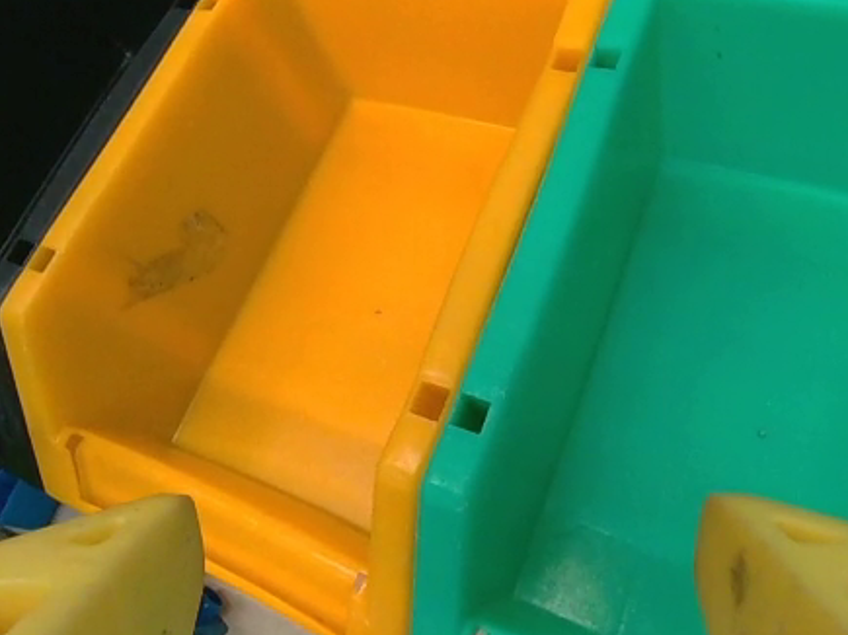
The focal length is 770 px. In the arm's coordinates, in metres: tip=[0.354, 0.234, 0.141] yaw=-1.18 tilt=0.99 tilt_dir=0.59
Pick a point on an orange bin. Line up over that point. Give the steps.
Orange bin: pixel (242, 318)
Spot straight below the gripper: (580, 605)
Offset right in the picture ~ -0.107 m
Offset up in the picture ~ 0.093 m
Picture right, in the arm's axes = (cos(yaw), sin(yaw)) = (cos(-1.18), sin(-1.18)) = (0.381, -0.925)
Picture up, in the arm's axes = (-sin(yaw), cos(yaw)) = (0.925, 0.381)
Move = offset right * picture right + offset up * picture up = -0.107 * (0.381, -0.925) + 0.093 * (0.925, 0.381) = (0.045, 0.134) m
New position = tip + move = (0.354, 0.234) + (0.045, 0.134) = (0.399, 0.368) m
Length of the move = sqrt(0.045**2 + 0.134**2) = 0.141 m
Lined up before the move (within 0.02 m)? 0.141 >= 0.02, so no
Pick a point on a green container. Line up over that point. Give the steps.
Green container: pixel (784, 289)
Spot straight below the gripper: (580, 605)
Offset right in the picture ~ 0.067 m
Offset up in the picture ~ 0.083 m
Picture right, in the arm's axes = (cos(yaw), sin(yaw)) = (cos(-1.18), sin(-1.18)) = (0.381, -0.925)
Picture up, in the arm's axes = (-sin(yaw), cos(yaw)) = (0.925, 0.381)
Move = offset right * picture right + offset up * picture up = 0.067 * (0.381, -0.925) + 0.083 * (0.925, 0.381) = (0.102, -0.030) m
New position = tip + move = (0.354, 0.234) + (0.102, -0.030) = (0.456, 0.204) m
Length of the move = sqrt(0.102**2 + (-0.030)**2) = 0.106 m
Lined up before the move (within 0.02 m)? 0.106 >= 0.02, so no
